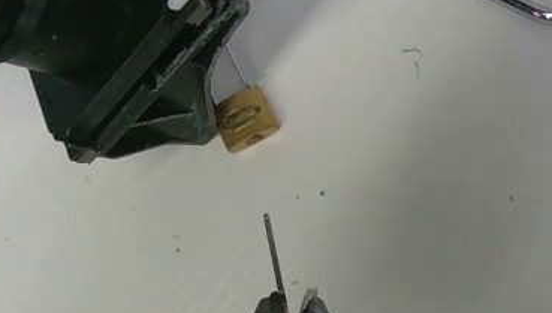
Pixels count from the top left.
(1) i need the depth for pixel <278, 184>
(A) 73.2 centimetres
(B) 34.5 centimetres
(C) 23.7 centimetres
(D) 50.2 centimetres
Solution: (B)
(2) does pixel <346, 238> sit further than 20 centimetres away from the lens
(A) No
(B) Yes
Solution: (B)
(3) What's the 3D distance pixel <346, 238> to the key near <271, 250>?
(A) 3.9 centimetres
(B) 2.3 centimetres
(C) 11.3 centimetres
(D) 6.7 centimetres
Solution: (A)
(4) Checking: how far is pixel <45, 205> from pixel <106, 128>?
(A) 17.2 centimetres
(B) 5.9 centimetres
(C) 8.4 centimetres
(D) 12.0 centimetres
Solution: (D)
(5) Need depth of the key near <271, 250> from the camera.
(A) 33.4 centimetres
(B) 68.7 centimetres
(C) 290.4 centimetres
(D) 141.3 centimetres
Solution: (A)
